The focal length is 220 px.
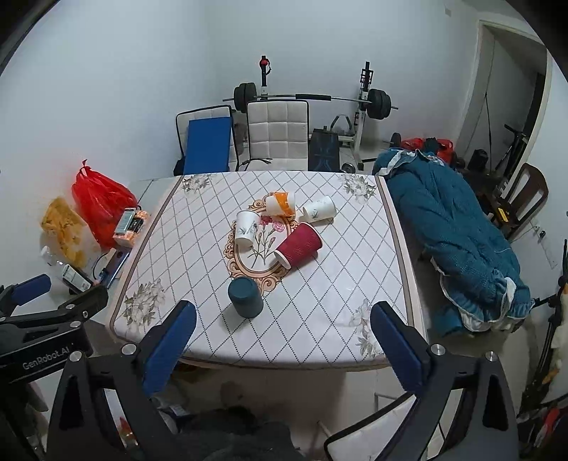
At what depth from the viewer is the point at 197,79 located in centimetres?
130.8

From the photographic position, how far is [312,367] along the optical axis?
43.1cm

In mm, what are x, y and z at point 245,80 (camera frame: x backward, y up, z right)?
(-1778, 1643, -369)

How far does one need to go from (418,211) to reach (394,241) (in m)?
0.84

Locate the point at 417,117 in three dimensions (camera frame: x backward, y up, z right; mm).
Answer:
(-1918, 1467, 1605)

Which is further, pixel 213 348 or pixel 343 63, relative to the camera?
pixel 343 63

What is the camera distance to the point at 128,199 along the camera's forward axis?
680 millimetres

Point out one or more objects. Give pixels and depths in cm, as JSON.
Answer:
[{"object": "white cup", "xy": [246, 227], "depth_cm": 59.1}, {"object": "blue blanket", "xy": [458, 234], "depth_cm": 98.6}, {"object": "red ribbed cup", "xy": [299, 249], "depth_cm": 53.7}]

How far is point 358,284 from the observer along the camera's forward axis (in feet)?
1.76

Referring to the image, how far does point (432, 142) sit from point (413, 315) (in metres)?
2.27

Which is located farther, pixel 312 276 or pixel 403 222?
pixel 403 222

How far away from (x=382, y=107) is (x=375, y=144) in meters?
0.81

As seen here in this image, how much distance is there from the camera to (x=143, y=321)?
47.9 cm

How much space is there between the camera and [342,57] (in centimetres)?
152.4

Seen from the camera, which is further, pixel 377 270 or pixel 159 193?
pixel 159 193

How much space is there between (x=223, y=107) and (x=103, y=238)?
3.422ft

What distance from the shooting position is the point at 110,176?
726 millimetres

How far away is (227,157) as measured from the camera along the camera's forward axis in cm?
123.0
